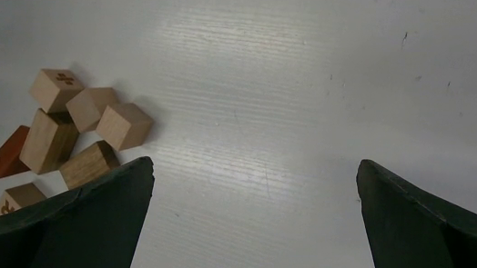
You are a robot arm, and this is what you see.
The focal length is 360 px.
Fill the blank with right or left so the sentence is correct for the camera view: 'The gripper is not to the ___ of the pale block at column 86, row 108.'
left

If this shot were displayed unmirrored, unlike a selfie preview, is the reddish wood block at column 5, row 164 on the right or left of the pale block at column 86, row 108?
left

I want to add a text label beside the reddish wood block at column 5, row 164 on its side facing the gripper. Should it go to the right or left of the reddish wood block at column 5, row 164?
right

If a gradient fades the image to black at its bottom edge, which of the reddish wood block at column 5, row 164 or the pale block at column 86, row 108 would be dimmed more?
the reddish wood block

